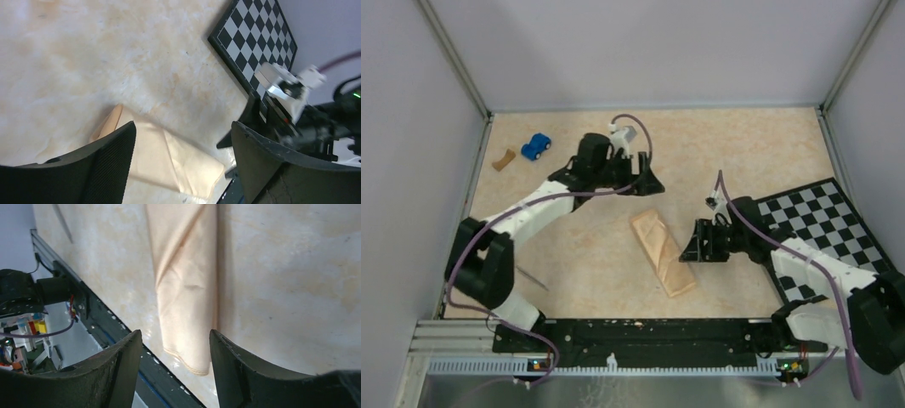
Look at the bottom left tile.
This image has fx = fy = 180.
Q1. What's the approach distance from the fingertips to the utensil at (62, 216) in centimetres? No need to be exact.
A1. 33cm

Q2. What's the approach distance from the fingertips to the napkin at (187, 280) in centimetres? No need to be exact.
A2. 6cm

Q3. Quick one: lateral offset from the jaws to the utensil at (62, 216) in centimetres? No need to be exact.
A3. left 26cm

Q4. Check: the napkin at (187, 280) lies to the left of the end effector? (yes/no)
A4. no

